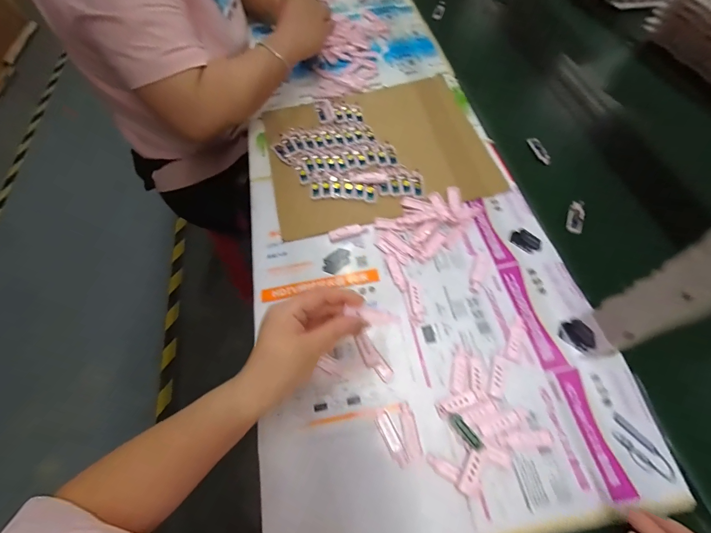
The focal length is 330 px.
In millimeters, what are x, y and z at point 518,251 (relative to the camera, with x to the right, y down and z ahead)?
(217, -20, 444)

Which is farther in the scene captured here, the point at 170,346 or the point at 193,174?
the point at 170,346

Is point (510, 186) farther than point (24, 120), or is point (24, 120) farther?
point (24, 120)

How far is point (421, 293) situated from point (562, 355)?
169mm

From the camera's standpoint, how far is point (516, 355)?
378 mm

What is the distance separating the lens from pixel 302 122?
1.965 ft

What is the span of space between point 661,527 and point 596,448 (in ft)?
0.229

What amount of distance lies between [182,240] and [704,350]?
1601mm

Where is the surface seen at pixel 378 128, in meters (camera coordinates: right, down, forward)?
(0.041, -0.239, 0.577)

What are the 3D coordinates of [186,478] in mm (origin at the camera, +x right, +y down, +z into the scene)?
(-149, 186, 293)

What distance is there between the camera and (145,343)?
1503 millimetres

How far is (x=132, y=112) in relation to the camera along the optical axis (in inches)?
23.67

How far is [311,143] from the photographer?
567mm

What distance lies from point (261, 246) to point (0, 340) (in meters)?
1.346

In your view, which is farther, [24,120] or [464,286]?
[24,120]

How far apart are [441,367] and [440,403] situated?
39 mm

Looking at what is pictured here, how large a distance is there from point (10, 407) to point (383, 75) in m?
1.643

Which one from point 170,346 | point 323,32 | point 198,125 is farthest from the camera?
point 170,346

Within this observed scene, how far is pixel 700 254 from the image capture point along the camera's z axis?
0.790 feet

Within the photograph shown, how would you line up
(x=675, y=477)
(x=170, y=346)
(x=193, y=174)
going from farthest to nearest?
1. (x=170, y=346)
2. (x=193, y=174)
3. (x=675, y=477)

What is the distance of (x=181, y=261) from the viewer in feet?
4.412

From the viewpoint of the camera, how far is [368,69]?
66.7 cm

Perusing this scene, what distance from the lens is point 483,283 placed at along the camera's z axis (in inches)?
16.73
